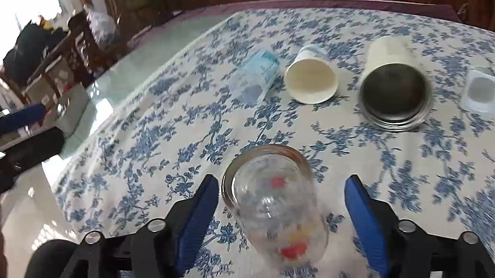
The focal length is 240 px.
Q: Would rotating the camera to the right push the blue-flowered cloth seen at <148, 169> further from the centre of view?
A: yes
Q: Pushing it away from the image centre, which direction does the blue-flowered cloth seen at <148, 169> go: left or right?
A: left
